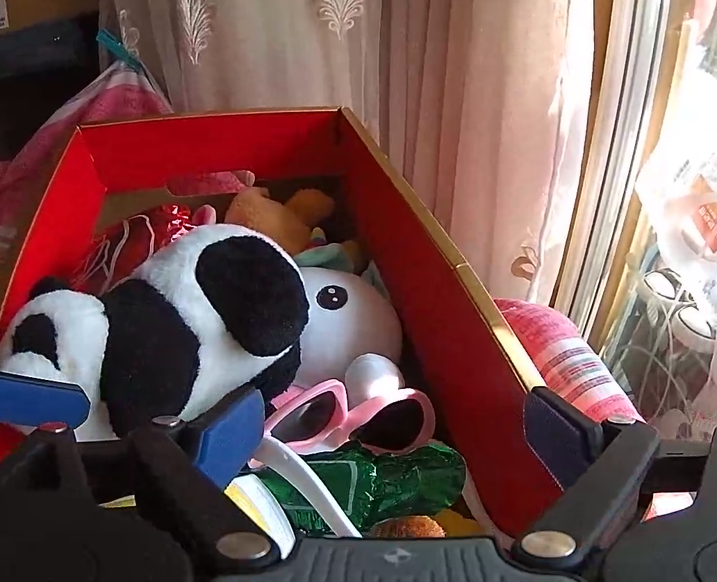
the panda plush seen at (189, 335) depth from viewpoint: 215 mm
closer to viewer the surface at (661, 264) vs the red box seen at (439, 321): The red box seen at (439, 321)
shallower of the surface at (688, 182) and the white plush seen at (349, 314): The white plush seen at (349, 314)
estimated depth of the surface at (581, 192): 798 mm
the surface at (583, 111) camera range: 565 mm
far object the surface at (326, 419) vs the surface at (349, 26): The surface at (349, 26)
